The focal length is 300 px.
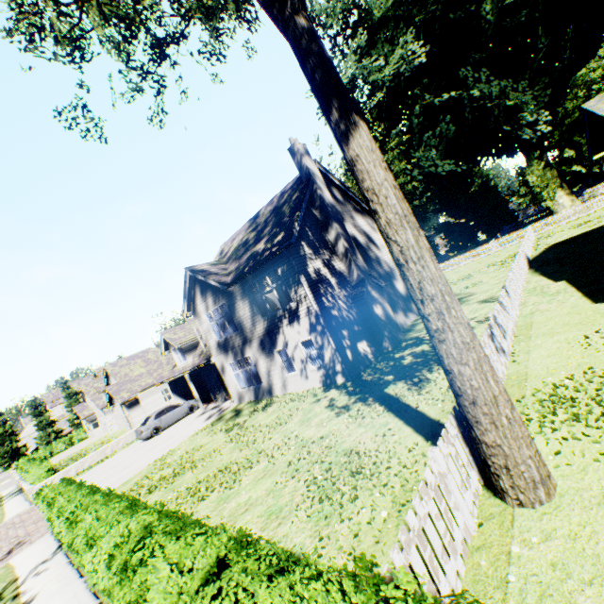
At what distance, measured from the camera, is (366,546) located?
16.3 ft

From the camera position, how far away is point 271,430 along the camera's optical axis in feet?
40.5

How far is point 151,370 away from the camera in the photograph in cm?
3484

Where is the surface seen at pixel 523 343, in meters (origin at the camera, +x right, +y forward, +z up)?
(6.85, 9.34, -1.30)

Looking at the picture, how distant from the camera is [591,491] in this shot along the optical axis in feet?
13.6

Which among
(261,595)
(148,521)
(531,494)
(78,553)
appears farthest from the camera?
(78,553)

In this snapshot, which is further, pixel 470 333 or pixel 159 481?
pixel 159 481

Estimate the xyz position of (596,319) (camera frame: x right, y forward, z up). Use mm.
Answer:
(8476, 8680, -502)

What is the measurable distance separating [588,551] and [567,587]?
0.53 m

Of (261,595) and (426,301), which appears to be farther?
(426,301)

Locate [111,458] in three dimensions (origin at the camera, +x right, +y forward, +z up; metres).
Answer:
(-14.22, 22.58, -11.68)

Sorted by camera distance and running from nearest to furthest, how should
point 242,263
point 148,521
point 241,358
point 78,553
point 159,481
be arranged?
point 148,521 → point 78,553 → point 159,481 → point 242,263 → point 241,358

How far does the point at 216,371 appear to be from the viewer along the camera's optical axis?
23234 millimetres

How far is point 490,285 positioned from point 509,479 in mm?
17890

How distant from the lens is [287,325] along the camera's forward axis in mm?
15383

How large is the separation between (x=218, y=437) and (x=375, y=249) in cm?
1438

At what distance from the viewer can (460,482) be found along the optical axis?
178 inches

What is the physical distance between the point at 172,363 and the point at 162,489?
1656cm

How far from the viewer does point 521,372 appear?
7.85m

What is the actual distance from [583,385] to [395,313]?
12651 millimetres

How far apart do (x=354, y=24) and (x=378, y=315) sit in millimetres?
33189

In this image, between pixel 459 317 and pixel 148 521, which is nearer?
pixel 459 317

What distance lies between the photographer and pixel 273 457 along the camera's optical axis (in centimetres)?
980
